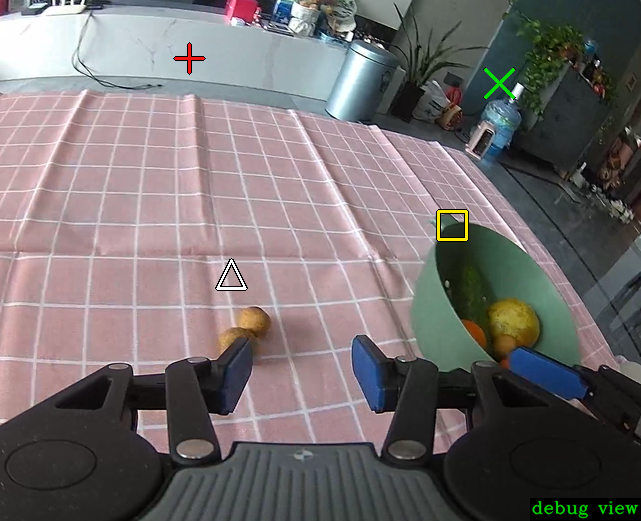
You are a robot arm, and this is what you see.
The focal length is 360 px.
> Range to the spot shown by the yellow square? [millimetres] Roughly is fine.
339mm.
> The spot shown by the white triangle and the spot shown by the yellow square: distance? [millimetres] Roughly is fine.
215mm.
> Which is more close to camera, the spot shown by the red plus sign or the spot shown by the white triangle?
The spot shown by the white triangle.
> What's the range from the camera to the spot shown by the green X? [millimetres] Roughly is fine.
2333mm.
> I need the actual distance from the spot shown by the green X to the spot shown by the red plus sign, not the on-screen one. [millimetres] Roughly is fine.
2259mm.
